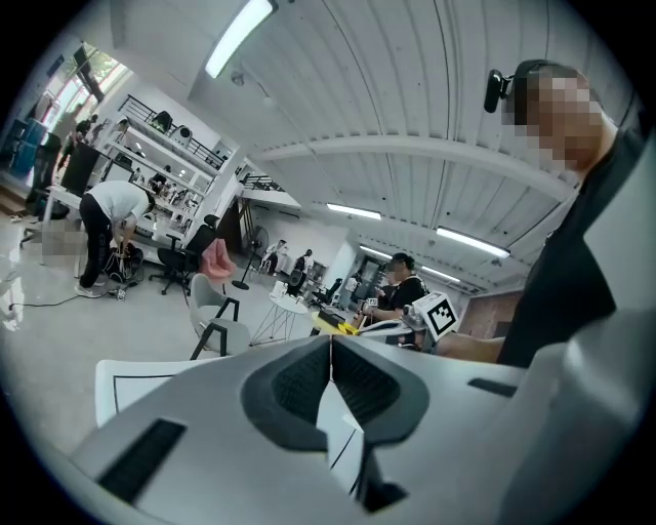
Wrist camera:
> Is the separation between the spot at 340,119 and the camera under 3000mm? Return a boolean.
True
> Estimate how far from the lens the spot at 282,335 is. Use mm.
It's roughly 2100mm from the lens.
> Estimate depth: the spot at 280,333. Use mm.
The camera is 2123mm from the spot at 280,333.
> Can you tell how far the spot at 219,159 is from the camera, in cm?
Depth: 636.7cm.
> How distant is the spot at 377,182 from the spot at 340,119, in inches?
They're about 46.6in apart.
